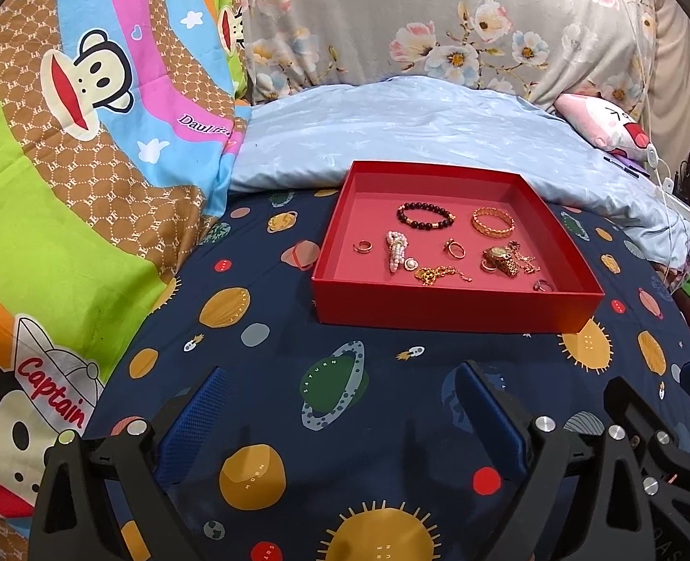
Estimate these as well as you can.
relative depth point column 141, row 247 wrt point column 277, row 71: -64 centimeters
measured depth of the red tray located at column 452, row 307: 20 centimeters
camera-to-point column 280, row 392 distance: 19 centimeters
